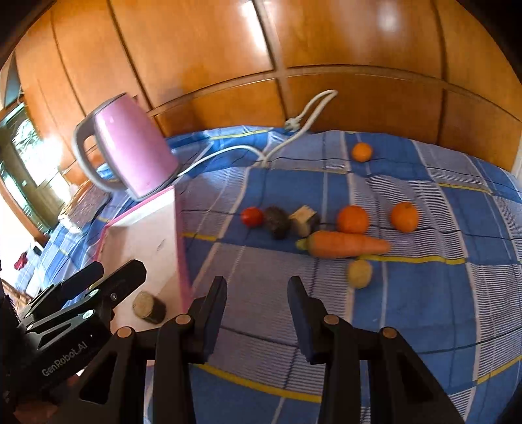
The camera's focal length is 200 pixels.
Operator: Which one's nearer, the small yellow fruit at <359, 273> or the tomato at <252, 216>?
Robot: The nearer one is the small yellow fruit.
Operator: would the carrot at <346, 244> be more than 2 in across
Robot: No.
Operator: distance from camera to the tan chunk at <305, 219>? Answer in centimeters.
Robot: Roughly 22.4 cm.
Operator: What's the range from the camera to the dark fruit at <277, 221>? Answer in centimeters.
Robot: Roughly 22.8 cm.
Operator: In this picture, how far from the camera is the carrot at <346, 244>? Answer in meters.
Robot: Roughly 0.194 m from the viewpoint.
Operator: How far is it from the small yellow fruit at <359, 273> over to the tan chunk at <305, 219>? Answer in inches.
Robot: About 3.4 in apart.
